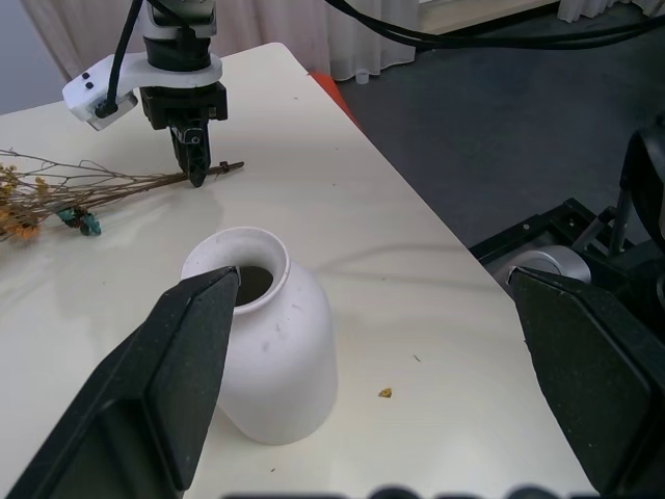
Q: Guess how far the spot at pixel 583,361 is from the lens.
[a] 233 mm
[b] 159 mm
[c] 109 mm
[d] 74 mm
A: [d]
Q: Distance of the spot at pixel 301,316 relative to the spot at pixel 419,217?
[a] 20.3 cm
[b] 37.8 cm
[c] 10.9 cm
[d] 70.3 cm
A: [a]
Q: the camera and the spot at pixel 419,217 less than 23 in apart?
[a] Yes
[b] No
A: [a]
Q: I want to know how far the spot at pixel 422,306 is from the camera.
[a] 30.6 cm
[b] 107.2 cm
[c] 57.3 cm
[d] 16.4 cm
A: [a]
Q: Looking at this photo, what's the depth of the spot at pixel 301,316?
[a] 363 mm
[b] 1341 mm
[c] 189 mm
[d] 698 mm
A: [c]
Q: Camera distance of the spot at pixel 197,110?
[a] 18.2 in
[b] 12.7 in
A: [b]
